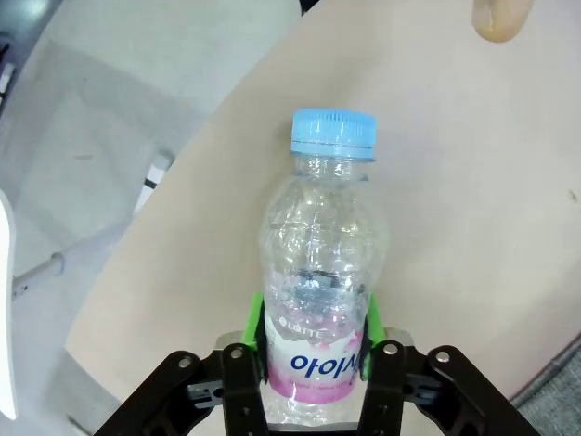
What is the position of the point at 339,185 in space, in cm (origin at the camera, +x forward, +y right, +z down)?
(11.4, 1.7, -1.1)

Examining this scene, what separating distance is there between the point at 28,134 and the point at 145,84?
61.0cm

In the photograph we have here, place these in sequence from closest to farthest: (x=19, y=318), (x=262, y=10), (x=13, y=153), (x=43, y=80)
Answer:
(x=262, y=10) → (x=43, y=80) → (x=13, y=153) → (x=19, y=318)

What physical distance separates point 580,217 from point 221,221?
0.677ft

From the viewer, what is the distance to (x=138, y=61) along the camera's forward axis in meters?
0.974

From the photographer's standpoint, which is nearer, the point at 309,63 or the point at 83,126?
the point at 309,63

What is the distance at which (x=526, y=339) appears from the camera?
0.549 feet

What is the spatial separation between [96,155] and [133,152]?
0.161 m

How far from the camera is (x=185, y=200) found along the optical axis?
162 millimetres

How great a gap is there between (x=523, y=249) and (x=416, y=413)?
0.413 ft

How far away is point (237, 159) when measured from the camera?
15.5 cm

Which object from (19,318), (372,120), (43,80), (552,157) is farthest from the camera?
(19,318)

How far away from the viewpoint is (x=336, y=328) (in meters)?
0.114

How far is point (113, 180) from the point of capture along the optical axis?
3.528 ft

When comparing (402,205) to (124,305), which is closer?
(402,205)

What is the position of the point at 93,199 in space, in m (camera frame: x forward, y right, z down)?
(1.100, -0.732, -0.069)

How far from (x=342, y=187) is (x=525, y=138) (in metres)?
0.110

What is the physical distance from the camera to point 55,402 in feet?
4.763

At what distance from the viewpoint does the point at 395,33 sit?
0.134 meters

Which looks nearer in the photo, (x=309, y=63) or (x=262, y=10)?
(x=309, y=63)

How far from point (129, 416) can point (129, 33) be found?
1.227 m

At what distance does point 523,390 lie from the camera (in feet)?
0.577

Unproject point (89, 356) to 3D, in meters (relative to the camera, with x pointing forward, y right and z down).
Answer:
(0.198, -0.146, 0.100)
